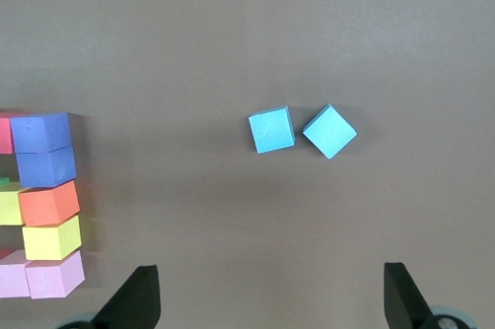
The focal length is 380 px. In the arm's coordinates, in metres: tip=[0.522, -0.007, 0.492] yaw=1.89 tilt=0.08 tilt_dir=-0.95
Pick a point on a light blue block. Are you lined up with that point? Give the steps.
Light blue block: at (328, 130)
Going straight down, the gripper lands at: (310, 129)
Offset right in the picture ≈ 0.029 m
Offset up in the picture ≈ -0.002 m
Picture right, in the arm's axes = (cos(yaw), sin(yaw)) = (cos(1.89), sin(1.89)) = (-0.314, 0.949)
Picture up, in the arm's axes = (-sin(yaw), cos(yaw)) = (-0.949, -0.314)
Move = offset right × picture right + offset up × picture up = 0.029 × (-0.314, 0.949) + (-0.002) × (-0.949, -0.314) = (-0.007, 0.028) m
New position = tip + move = (0.522, -0.007) + (-0.007, 0.028) = (0.515, 0.021) m
Length of the move = √((-0.007)² + 0.028²) = 0.029 m
Lined up (within 0.02 m)? 0.029 ≥ 0.02, so no
